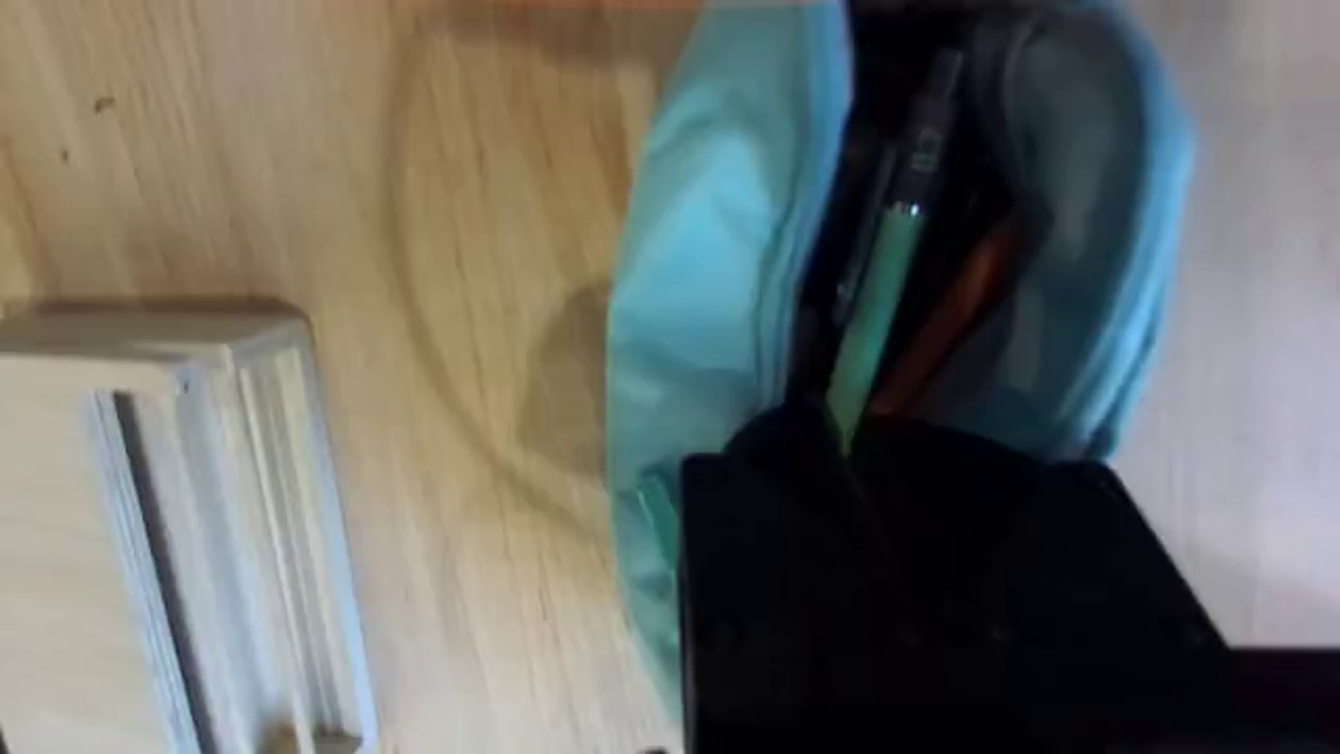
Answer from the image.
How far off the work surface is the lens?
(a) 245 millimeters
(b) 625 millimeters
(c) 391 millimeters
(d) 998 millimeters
(a)
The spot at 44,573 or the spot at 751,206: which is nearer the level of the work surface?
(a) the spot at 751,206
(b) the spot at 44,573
(b)
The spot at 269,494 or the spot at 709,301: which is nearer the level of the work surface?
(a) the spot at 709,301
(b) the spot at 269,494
(b)
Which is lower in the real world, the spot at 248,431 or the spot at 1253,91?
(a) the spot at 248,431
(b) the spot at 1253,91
(b)
